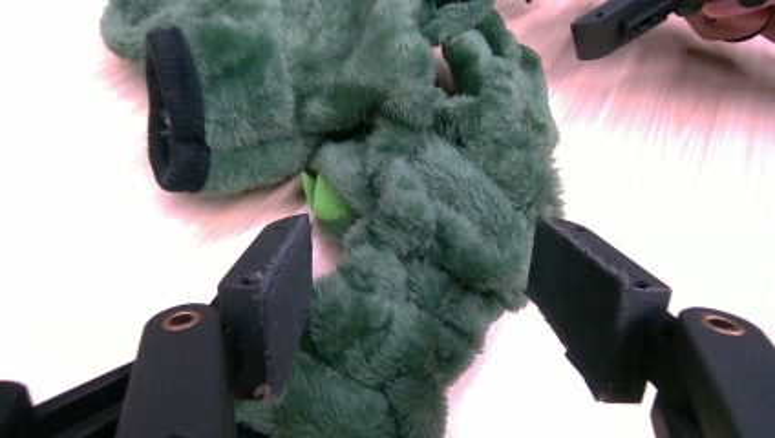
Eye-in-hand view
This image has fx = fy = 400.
Input: Which way should someone move the black cuff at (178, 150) so it appears centred left-to-right in the photo, with the camera unchanged? Return JSON.
Output: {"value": "right"}
Input: As the image shows it, is the green fleece garment at (428, 157) left or right of the black cuff? Return JSON.
Output: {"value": "right"}
